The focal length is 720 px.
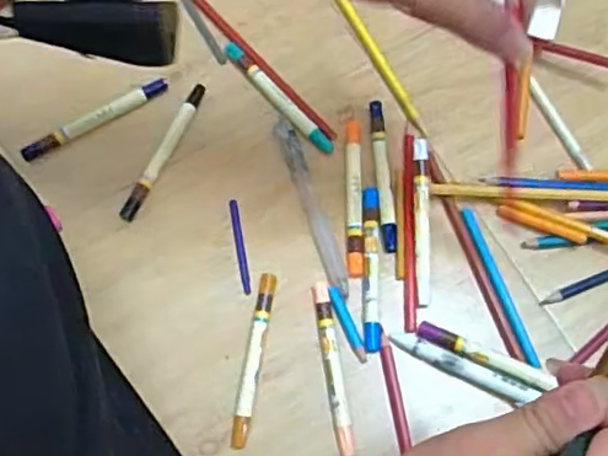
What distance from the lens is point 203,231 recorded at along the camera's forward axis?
19.05 inches

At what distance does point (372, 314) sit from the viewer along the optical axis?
1.506 ft

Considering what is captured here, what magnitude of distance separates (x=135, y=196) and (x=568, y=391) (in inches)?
12.50

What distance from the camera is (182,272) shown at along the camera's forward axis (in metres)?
0.477

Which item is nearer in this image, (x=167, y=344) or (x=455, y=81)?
(x=167, y=344)

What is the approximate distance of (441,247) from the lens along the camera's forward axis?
477 mm

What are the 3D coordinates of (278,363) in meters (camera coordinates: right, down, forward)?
(-0.016, 0.086, 0.455)

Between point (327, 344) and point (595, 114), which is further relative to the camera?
point (595, 114)

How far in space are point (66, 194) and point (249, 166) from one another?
12.4cm

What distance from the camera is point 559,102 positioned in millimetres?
519

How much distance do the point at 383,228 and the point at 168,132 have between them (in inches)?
6.41

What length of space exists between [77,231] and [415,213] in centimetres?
22.4

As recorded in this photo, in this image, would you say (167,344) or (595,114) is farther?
(595,114)

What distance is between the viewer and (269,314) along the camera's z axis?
459 mm

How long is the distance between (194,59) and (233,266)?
156mm

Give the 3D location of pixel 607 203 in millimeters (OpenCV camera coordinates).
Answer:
(204, -17, 476)

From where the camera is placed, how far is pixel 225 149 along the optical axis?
0.502 meters

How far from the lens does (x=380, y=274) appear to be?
18.42 inches

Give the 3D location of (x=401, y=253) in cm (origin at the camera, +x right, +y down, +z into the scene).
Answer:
(6.4, 1.7, 47.2)

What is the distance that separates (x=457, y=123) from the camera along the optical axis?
1.654 ft

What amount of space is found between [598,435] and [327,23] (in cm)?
36.8
